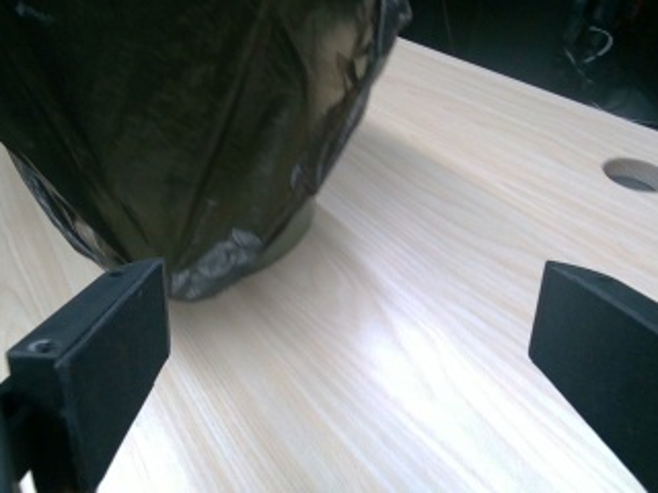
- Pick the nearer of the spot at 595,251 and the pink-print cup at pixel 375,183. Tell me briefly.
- I don't see any pink-print cup in this image.
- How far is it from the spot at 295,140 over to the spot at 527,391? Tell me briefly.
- Best guess: 173 mm.
